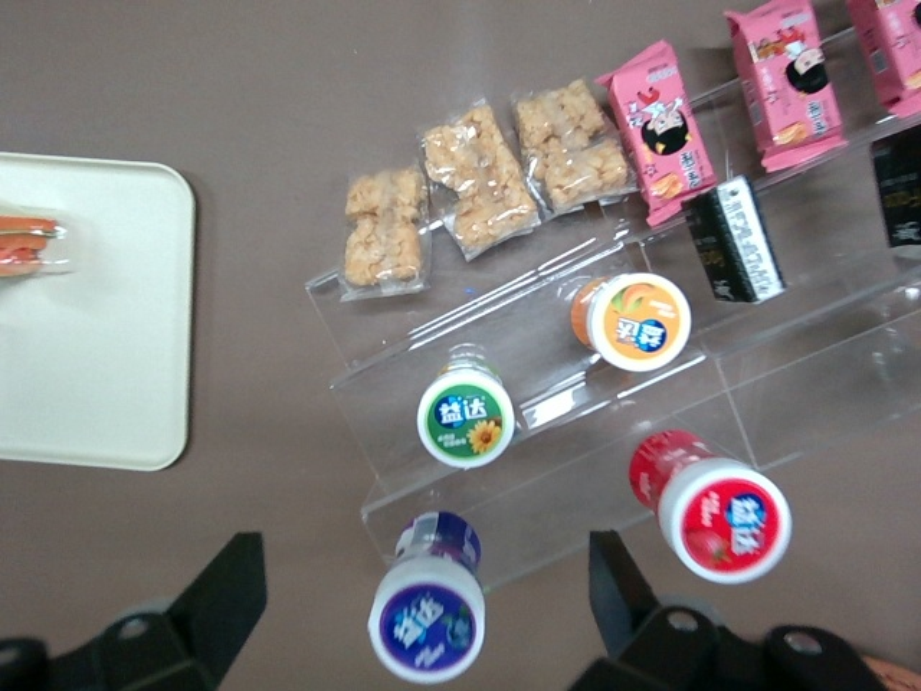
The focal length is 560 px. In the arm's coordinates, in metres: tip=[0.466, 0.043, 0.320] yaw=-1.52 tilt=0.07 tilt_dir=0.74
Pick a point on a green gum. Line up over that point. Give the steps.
Green gum: pixel (464, 418)
Where the gripper would land: (464, 421)
Error right in the picture ≈ 0.000 m
Error up in the picture ≈ 0.001 m
Picture right, in the arm's axes = (cos(yaw), sin(yaw)) = (cos(-1.52), sin(-1.52)) = (0.051, -0.999)
Picture up, in the arm's axes = (-sin(yaw), cos(yaw)) = (0.999, 0.051)
Move = error right × picture right + error up × picture up = 0.000 × (0.051, -0.999) + 0.001 × (0.999, 0.051) = (0.001, 0.000) m
Goal = tip + move = (0.466, 0.043) + (0.001, 0.000) = (0.467, 0.043) m
Distance to move = √(0.001² + 0.000²) = 0.001 m
Lined up to begin with (within 0.02 m)? 0.001 < 0.02, so yes
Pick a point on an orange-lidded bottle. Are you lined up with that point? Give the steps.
Orange-lidded bottle: pixel (636, 321)
Where the gripper would land: (464, 421)
Error right in the picture ≈ 0.096 m
Error up in the picture ≈ 0.054 m
Picture right, in the arm's axes = (cos(yaw), sin(yaw)) = (cos(-1.52), sin(-1.52)) = (0.051, -0.999)
Picture up, in the arm's axes = (-sin(yaw), cos(yaw)) = (0.999, 0.051)
Move = error right × picture right + error up × picture up = 0.096 × (0.051, -0.999) + 0.054 × (0.999, 0.051) = (0.059, -0.093) m
Goal = tip + move = (0.466, 0.043) + (0.059, -0.093) = (0.525, -0.050) m
Distance to move = √(0.059² + (-0.093)²) = 0.110 m
Lined up (within 0.02 m)? 0.110 ≥ 0.02, so no
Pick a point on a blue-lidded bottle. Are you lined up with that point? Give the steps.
Blue-lidded bottle: pixel (428, 618)
Where the gripper would land: (464, 421)
Error right in the picture ≈ -0.014 m
Error up in the picture ≈ -0.079 m
Picture right, in the arm's axes = (cos(yaw), sin(yaw)) = (cos(-1.52), sin(-1.52)) = (0.051, -0.999)
Picture up, in the arm's axes = (-sin(yaw), cos(yaw)) = (0.999, 0.051)
Move = error right × picture right + error up × picture up = -0.014 × (0.051, -0.999) + (-0.079) × (0.999, 0.051) = (-0.080, 0.010) m
Goal = tip + move = (0.466, 0.043) + (-0.080, 0.010) = (0.386, 0.053) m
Distance to move = √((-0.080)² + 0.010²) = 0.081 m
Lined up (within 0.02 m)? 0.081 ≥ 0.02, so no
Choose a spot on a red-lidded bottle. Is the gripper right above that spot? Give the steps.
Red-lidded bottle: pixel (720, 516)
Where the gripper would land: (464, 421)
Error right in the picture ≈ 0.120 m
Error up in the picture ≈ -0.032 m
Picture right, in the arm's axes = (cos(yaw), sin(yaw)) = (cos(-1.52), sin(-1.52)) = (0.051, -0.999)
Picture up, in the arm's axes = (-sin(yaw), cos(yaw)) = (0.999, 0.051)
Move = error right × picture right + error up × picture up = 0.120 × (0.051, -0.999) + (-0.032) × (0.999, 0.051) = (-0.026, -0.122) m
Goal = tip + move = (0.466, 0.043) + (-0.026, -0.122) = (0.440, -0.079) m
Distance to move = √((-0.026)² + (-0.122)²) = 0.125 m
Lined up (within 0.02 m)? 0.125 ≥ 0.02, so no
